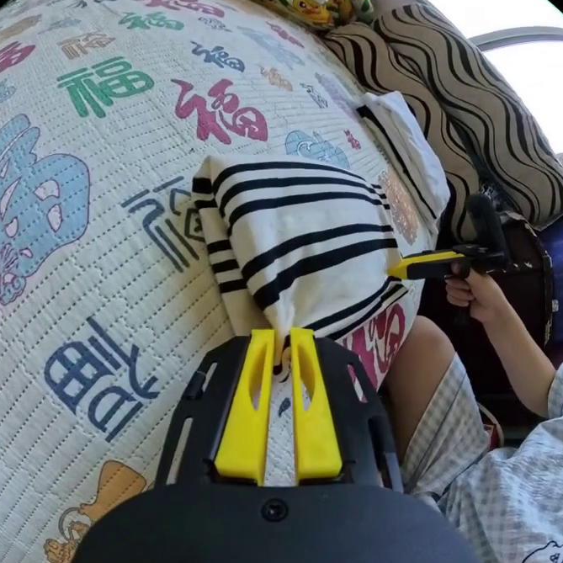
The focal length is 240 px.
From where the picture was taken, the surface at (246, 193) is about 5.8in away.
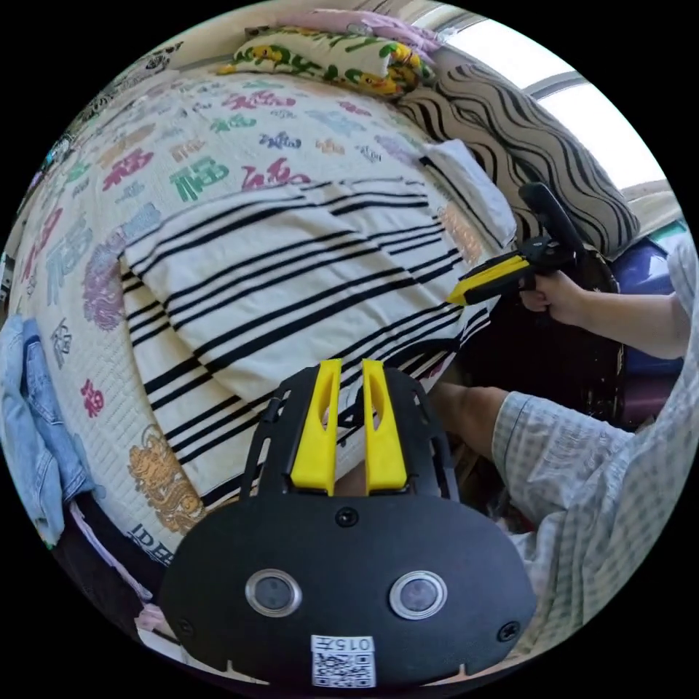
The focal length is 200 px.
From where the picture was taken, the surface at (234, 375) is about 7.3in away.
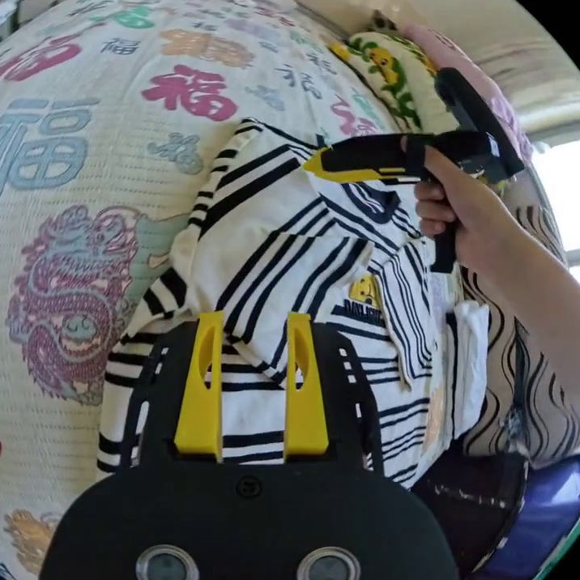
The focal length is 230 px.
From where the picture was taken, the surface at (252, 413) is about 7.1in away.
